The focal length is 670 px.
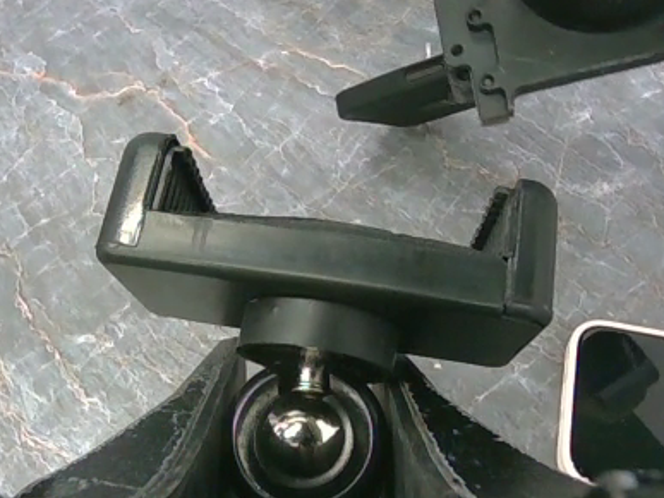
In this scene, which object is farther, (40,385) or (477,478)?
(40,385)

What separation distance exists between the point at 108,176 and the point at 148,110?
0.165ft

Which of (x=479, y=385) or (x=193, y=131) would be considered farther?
(x=193, y=131)

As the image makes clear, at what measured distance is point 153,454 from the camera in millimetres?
85

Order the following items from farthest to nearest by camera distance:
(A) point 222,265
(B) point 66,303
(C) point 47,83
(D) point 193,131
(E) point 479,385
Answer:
(C) point 47,83 > (D) point 193,131 > (B) point 66,303 > (E) point 479,385 > (A) point 222,265

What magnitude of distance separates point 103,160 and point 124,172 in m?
0.284

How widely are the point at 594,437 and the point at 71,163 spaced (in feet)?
0.984

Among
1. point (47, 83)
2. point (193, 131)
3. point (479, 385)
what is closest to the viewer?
point (479, 385)

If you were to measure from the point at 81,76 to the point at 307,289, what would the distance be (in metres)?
0.362

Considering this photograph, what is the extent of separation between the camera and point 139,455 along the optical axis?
0.277 ft

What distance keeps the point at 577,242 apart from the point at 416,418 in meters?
0.252

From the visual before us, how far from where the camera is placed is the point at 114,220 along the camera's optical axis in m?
0.107

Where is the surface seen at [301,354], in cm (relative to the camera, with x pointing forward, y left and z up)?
(10.6, 0.5, -1.7)

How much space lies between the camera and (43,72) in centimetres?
41.7

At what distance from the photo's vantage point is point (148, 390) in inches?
11.78

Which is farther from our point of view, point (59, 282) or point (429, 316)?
point (59, 282)

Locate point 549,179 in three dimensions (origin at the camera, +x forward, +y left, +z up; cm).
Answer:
(34.8, -11.2, 3.6)

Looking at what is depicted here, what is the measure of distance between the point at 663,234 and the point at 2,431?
32.1 centimetres

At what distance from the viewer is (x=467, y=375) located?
0.294 meters

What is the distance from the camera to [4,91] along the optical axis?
1.348ft

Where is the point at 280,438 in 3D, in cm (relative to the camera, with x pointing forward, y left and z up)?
(9.1, 0.7, -2.6)

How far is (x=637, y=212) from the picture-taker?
0.334m

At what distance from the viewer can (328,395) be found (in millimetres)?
105
